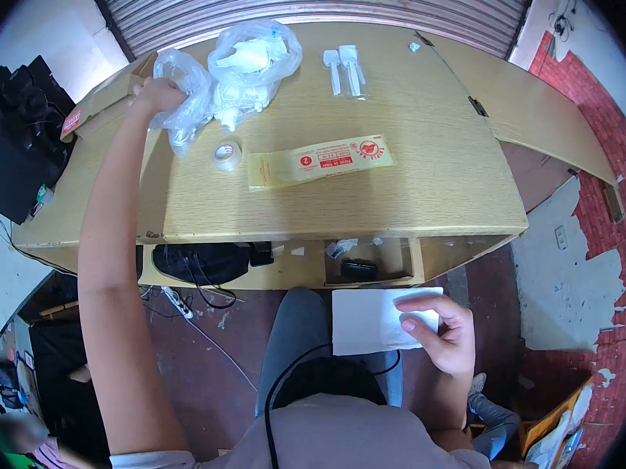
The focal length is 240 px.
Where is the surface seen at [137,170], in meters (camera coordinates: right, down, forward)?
(-0.212, -0.081, 0.228)

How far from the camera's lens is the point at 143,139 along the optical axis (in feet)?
0.757

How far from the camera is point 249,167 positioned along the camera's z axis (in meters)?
0.308

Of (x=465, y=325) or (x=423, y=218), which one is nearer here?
(x=465, y=325)

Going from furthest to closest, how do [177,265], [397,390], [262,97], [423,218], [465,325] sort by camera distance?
[177,265]
[397,390]
[262,97]
[423,218]
[465,325]

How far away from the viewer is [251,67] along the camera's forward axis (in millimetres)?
340

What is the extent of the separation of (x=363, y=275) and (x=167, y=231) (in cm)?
56.6

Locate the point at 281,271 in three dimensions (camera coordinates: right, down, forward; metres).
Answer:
(-0.097, 0.116, 0.738)

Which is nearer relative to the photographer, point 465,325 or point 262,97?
point 465,325

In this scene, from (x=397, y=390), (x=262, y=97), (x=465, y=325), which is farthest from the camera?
(x=397, y=390)

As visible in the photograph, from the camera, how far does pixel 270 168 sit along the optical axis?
305mm

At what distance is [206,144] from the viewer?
34.3 cm

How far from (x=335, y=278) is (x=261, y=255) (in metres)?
0.247

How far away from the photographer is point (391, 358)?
50.6cm

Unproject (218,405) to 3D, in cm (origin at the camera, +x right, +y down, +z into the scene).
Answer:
(-46.6, 84.8, 90.0)

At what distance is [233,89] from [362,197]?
0.856ft

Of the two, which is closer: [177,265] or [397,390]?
[397,390]

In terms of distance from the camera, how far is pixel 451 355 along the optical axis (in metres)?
0.208

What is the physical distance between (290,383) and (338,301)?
0.928 feet

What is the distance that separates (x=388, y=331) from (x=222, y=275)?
0.569 meters

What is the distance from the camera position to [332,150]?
31.0cm

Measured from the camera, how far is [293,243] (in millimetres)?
794

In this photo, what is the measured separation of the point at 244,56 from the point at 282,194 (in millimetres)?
294
